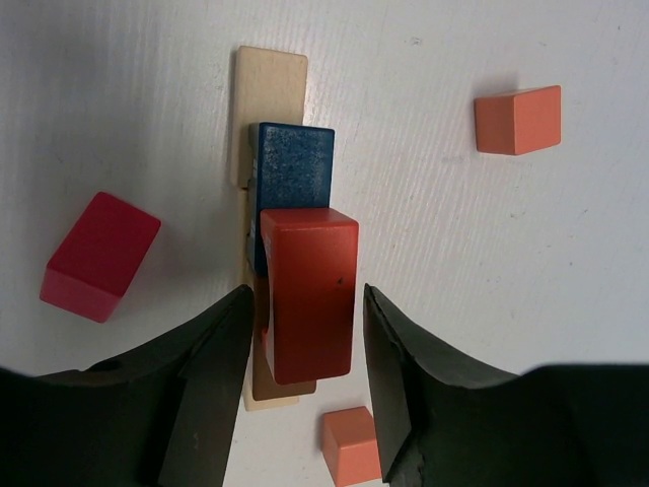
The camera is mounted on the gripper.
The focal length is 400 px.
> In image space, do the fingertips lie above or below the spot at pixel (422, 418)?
Above
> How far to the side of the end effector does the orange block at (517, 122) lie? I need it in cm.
Right by 10.1 cm
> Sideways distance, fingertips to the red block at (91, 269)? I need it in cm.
Left by 8.8 cm
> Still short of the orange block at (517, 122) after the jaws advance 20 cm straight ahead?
Nope
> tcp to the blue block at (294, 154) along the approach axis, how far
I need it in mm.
42 mm
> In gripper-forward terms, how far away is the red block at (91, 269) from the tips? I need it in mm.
12 mm
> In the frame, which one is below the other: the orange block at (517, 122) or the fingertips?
The fingertips
